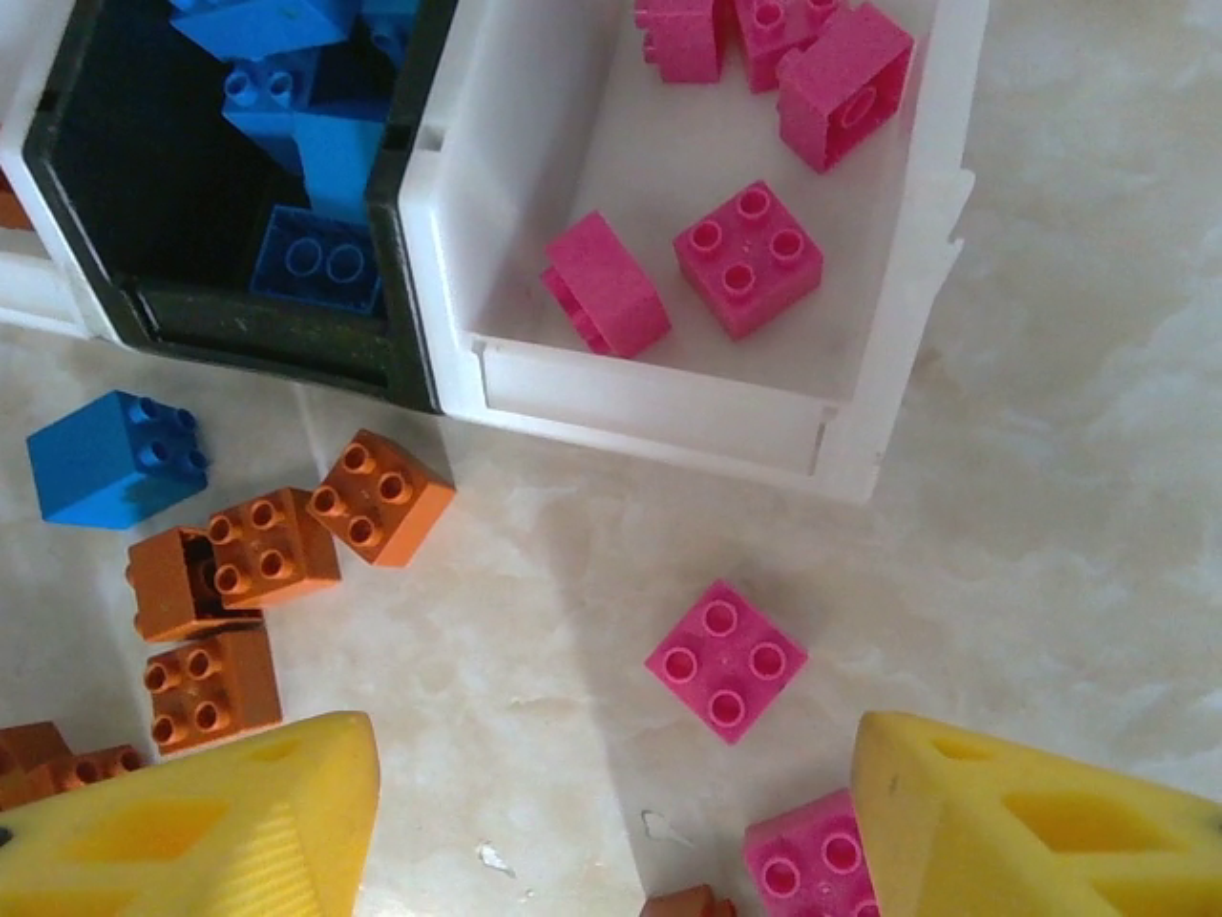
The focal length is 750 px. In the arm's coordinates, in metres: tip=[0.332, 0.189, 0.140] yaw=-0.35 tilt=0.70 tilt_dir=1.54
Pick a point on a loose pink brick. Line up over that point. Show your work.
Loose pink brick: pixel (726, 660)
Spot straight below the gripper: (718, 683)
Gap right in the picture ≈ 0.003 m
Gap up in the picture ≈ 0.005 m
Picture right, in the arm's axes = (cos(yaw), sin(yaw)) = (cos(-0.35), sin(-0.35)) = (0.939, -0.343)
Picture up, in the arm's axes = (-sin(yaw), cos(yaw)) = (0.343, 0.939)
Move = gap right × picture right + gap up × picture up = 0.003 × (0.939, -0.343) + 0.005 × (0.343, 0.939) = (0.005, 0.004) m
New position = tip + move = (0.332, 0.189) + (0.005, 0.004) = (0.337, 0.193) m
Length of the move = √(0.005² + 0.004²) = 0.006 m
Already lined up (within 0.02 m)? 0.006 < 0.02, so yes
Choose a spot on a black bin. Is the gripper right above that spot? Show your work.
Black bin: pixel (249, 325)
Spot straight below the gripper: (718, 683)
Gap right in the picture ≈ -0.135 m
Gap up in the picture ≈ 0.104 m
Picture right, in the arm's axes = (cos(yaw), sin(yaw)) = (cos(-0.35), sin(-0.35)) = (0.939, -0.343)
Picture up, in the arm's axes = (-sin(yaw), cos(yaw)) = (0.343, 0.939)
Move = gap right × picture right + gap up × picture up = -0.135 × (0.939, -0.343) + 0.104 × (0.343, 0.939) = (-0.091, 0.144) m
New position = tip + move = (0.332, 0.189) + (-0.091, 0.144) = (0.241, 0.333) m
Length of the move = √((-0.091)² + 0.144²) = 0.170 m
Lined up (within 0.02 m)? 0.170 ≥ 0.02, so no
